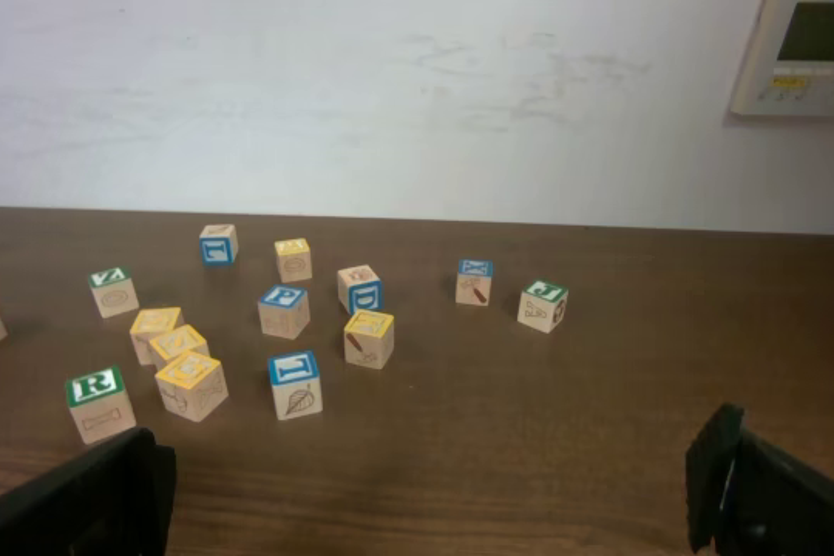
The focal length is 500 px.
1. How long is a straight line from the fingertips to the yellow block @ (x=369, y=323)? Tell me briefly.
About 11.1in.
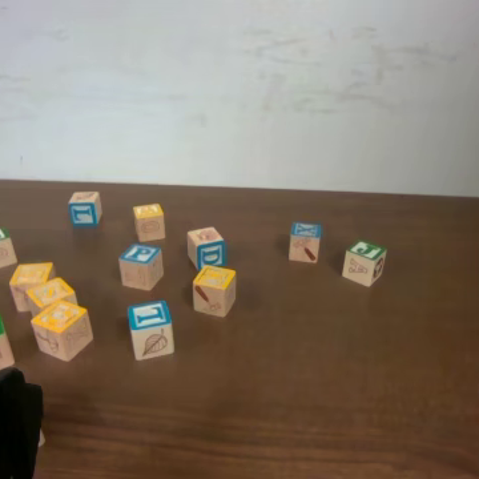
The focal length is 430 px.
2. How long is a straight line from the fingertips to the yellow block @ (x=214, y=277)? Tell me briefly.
About 11.1in.
